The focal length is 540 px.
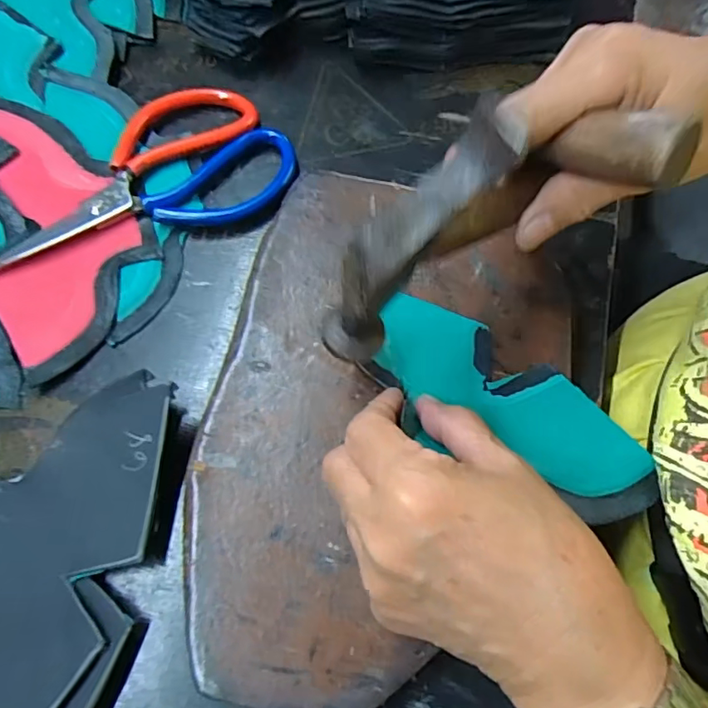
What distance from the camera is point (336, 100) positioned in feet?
1.242

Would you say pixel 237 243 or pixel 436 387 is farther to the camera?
pixel 237 243

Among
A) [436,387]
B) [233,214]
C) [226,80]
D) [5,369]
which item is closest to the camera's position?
[436,387]

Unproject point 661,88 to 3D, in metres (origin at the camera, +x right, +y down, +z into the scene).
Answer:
(0.114, -0.098, 0.202)

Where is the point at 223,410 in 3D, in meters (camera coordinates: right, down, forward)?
(-0.063, 0.028, 0.264)

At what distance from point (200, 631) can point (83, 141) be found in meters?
0.297

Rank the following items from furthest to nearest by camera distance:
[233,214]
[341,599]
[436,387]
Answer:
[233,214]
[436,387]
[341,599]

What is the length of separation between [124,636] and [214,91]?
1.066ft

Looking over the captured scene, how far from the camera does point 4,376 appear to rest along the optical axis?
0.953 ft

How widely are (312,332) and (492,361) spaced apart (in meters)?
0.094

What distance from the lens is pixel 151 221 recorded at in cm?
33.2

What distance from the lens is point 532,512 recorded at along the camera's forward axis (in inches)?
7.15

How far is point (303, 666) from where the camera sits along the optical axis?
21.7 cm

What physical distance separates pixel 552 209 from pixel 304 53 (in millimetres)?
256

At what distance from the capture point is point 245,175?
0.354m

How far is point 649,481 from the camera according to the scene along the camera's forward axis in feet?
0.811

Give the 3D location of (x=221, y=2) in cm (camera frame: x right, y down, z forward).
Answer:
(-8.6, -22.8, 36.6)

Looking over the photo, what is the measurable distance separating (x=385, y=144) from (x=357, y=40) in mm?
78

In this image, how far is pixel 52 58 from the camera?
0.370m

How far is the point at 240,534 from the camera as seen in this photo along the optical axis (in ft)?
0.782

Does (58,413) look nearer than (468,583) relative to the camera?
No

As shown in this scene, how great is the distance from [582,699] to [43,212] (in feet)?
1.173
